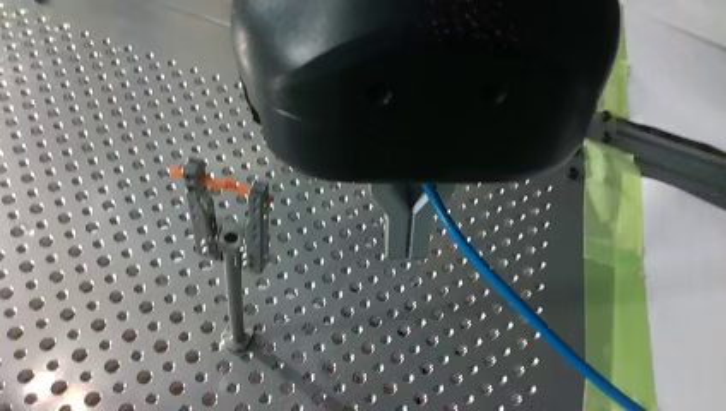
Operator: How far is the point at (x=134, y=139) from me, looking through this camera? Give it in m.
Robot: 0.396
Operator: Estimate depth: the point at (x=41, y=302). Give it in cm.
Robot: 32.1
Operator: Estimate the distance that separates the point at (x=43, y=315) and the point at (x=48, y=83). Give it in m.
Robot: 0.202
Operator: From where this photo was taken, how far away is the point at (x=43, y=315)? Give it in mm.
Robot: 313
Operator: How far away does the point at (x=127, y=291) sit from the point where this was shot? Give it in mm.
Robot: 329
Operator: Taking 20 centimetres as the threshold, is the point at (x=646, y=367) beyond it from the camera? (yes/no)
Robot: yes
